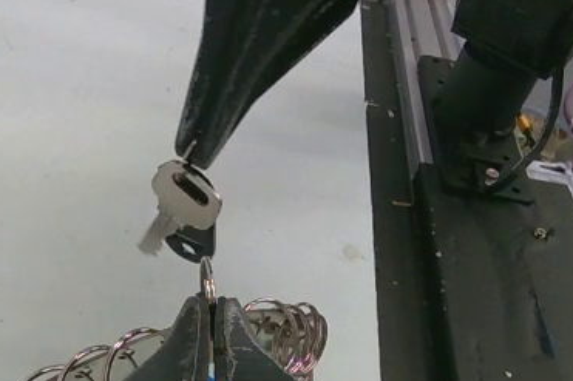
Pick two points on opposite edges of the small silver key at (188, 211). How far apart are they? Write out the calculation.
Physical size ≈ 2.0 cm
Edge pixels: (157, 205), (215, 217)
Size in the image = √((215 - 157)² + (217 - 205)²) = 59 px
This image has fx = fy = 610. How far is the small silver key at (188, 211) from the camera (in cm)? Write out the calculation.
Distance = focal length · physical size / size in the image = 610 · 2.0 / 59 = 20.7 cm
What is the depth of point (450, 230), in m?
0.411
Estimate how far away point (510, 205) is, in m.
0.436
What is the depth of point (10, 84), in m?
0.466
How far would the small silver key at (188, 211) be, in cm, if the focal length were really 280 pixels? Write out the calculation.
Distance = focal length · physical size / size in the image = 280 · 2.0 / 59 = 9.5 cm
